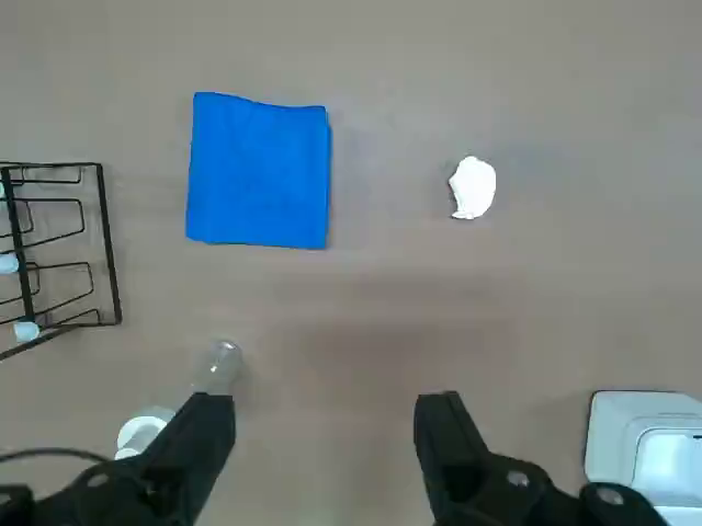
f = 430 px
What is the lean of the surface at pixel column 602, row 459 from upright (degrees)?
about 1 degree

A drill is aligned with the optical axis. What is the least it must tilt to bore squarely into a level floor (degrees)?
about 9 degrees

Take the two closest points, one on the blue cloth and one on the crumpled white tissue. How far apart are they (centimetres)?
about 15.4 centimetres

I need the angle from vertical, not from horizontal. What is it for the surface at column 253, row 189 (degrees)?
about 87 degrees

